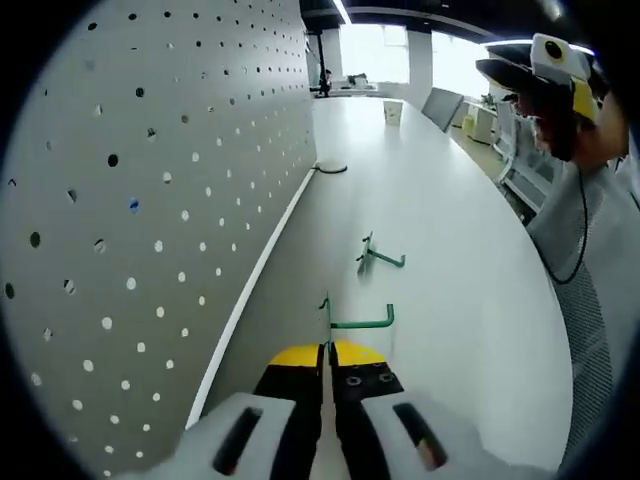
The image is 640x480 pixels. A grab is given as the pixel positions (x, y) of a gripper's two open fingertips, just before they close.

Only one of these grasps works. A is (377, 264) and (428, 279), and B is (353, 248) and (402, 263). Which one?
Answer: B

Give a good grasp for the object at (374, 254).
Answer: [[349, 262], [396, 258]]

